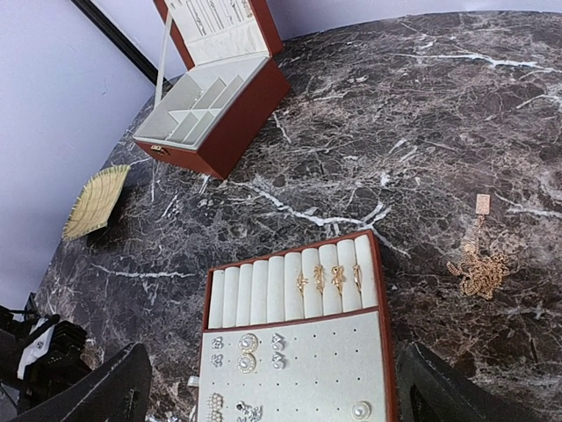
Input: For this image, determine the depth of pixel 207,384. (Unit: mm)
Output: approximately 212 mm
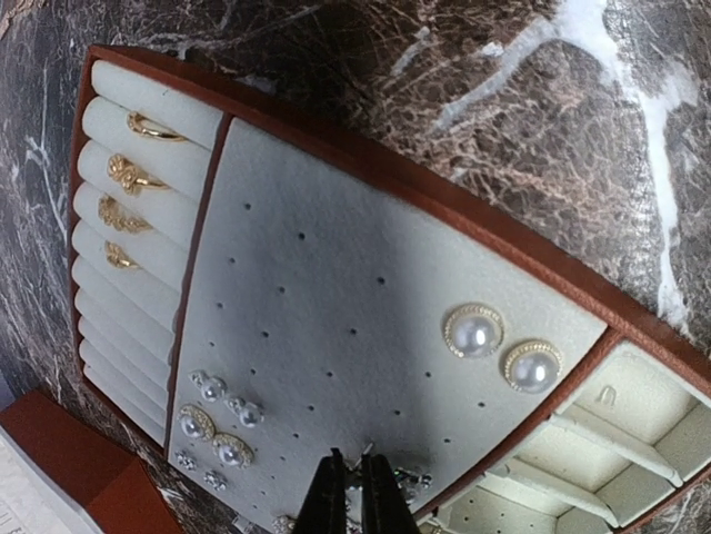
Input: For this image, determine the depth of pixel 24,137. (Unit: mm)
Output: approximately 145 mm
